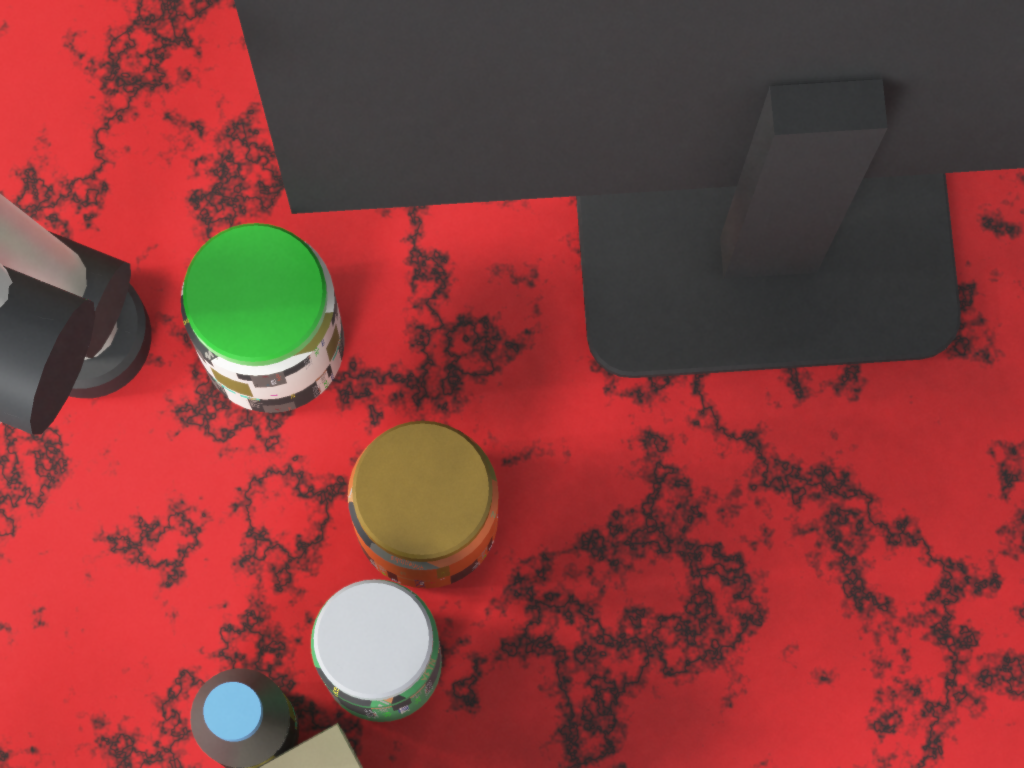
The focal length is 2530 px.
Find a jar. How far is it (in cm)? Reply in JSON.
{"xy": [424, 504], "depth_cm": 136.4}
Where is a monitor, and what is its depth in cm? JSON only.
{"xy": [667, 127], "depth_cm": 128.4}
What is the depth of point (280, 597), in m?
1.452
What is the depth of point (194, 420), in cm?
147.4
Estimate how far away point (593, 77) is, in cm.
120.2
